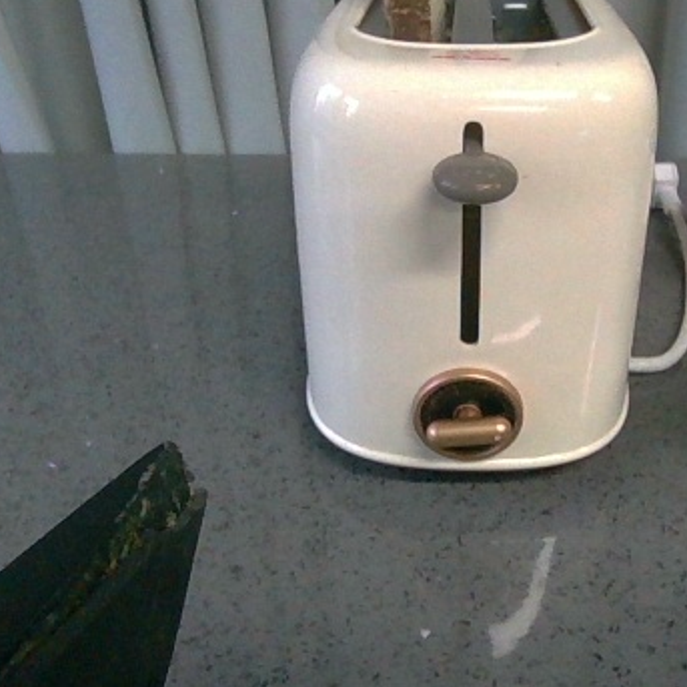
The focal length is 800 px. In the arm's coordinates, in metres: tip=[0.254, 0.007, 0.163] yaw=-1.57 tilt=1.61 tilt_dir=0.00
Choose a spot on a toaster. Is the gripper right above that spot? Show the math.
Toaster: at (471, 169)
Where the gripper would land: below the picture
Offset right in the picture ~ 0.002 m
Offset up in the picture ~ 0.133 m
Picture right, in the arm's axes = (cos(yaw), sin(yaw)) = (cos(-1.57), sin(-1.57)) = (0.001, -1.000)
Picture up, in the arm's axes = (-sin(yaw), cos(yaw)) = (1.000, 0.001)
Move = offset right * picture right + offset up * picture up = 0.002 * (0.001, -1.000) + 0.133 * (1.000, 0.001) = (0.133, -0.002) m
Target = tip + move = (0.254, 0.007) + (0.133, -0.002) = (0.387, 0.005) m
Distance to move = sqrt(0.133**2 + (-0.002)**2) = 0.133 m
Lined up (within 0.02 m)? 0.133 >= 0.02, so no
